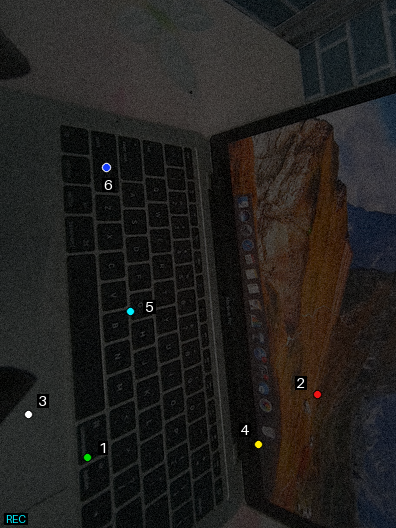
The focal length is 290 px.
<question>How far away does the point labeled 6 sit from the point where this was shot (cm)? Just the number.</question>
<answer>18.6</answer>
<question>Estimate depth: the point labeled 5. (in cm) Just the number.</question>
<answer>19.8</answer>
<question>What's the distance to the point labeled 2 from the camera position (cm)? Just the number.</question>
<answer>22.1</answer>
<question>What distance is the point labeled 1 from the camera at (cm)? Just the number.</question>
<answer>18.4</answer>
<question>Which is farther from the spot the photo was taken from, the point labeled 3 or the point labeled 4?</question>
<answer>point labeled 4</answer>
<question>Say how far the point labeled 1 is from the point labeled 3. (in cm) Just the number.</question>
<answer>4.5</answer>
